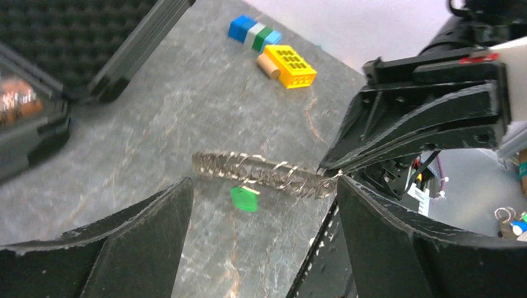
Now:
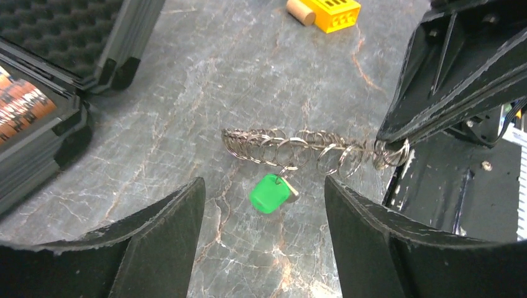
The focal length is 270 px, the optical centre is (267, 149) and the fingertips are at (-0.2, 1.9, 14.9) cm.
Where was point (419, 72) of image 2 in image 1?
[354, 125]
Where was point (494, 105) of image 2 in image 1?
[398, 156]
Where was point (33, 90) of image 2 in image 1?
[25, 90]
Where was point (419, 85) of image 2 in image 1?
[353, 133]
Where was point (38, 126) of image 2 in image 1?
[21, 123]
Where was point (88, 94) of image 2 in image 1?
[73, 102]
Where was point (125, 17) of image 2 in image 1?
[132, 41]
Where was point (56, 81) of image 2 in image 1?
[45, 85]
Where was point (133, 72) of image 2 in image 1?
[121, 90]
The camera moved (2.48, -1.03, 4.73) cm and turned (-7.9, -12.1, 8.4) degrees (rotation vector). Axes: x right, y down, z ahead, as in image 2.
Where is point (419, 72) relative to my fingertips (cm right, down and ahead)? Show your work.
Match in image 1: (354, 125)
Lens distortion: small
With the camera's turn undone = (354, 125) rotated by (7.9, 12.1, -8.4) degrees = (418, 64)
Shift in y = 64 − 72 = -8 px, too small to triangulate
Estimated depth ≈ 16.5 cm
Right of the camera = (x − centre x) × depth / focal length = (419 − 267) × 16.5 / 270 = 9.3 cm
Down from the camera = (y − centre y) × depth / focal length = (72 − 149) × 16.5 / 270 = -4.7 cm
Offset = (right, down, depth) − fingertips = (9.3, -4.7, 16.5) − (-0.2, 1.9, 14.9) = (9.5, -6.6, 1.6) cm
If I closed now, would that point be between the fingertips? no
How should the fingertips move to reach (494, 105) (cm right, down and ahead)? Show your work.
Match in image 1: (398, 156)
Lens distortion: too large to triangulate
Estimated depth ≈ 13.9 cm
Right of the camera ≈ 11.9 cm
Down from the camera ≈ -2.3 cm
Offset = (right, down, depth) − fingertips = (11.9, -2.3, 13.9) − (-0.2, 1.9, 14.9) = (12.1, -4.2, -1.0) cm
If I closed now, would that point be between the fingertips? no
